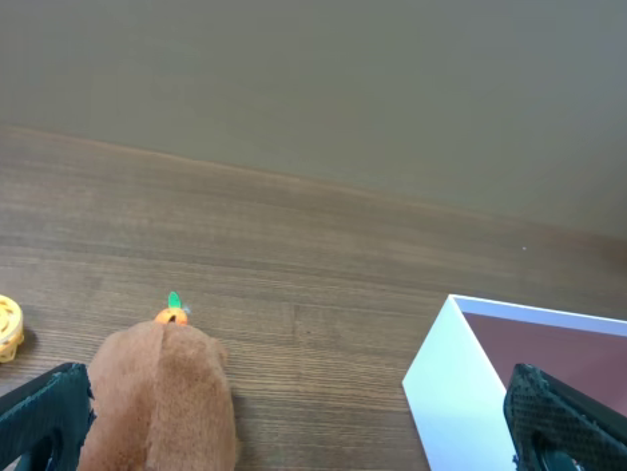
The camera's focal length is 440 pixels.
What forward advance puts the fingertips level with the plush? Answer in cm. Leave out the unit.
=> 6.3
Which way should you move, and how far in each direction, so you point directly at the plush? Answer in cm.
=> left 5.9 / down 7.9
